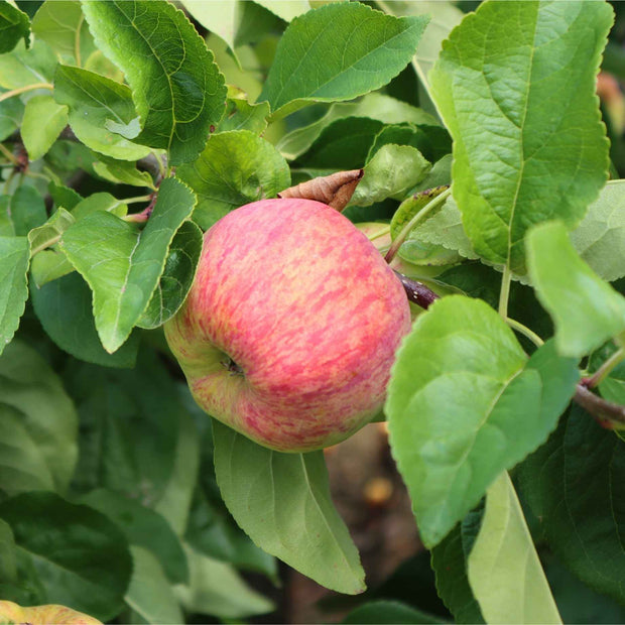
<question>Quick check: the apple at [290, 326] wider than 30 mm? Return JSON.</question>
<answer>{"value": true}</answer>
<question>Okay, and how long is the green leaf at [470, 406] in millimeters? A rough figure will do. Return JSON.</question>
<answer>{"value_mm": 60}</answer>
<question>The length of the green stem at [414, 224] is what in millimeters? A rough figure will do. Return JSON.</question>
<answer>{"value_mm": 30}</answer>
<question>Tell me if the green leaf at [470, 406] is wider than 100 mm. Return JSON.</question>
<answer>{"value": false}</answer>
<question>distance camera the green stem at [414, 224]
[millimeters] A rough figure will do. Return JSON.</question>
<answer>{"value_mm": 366}</answer>
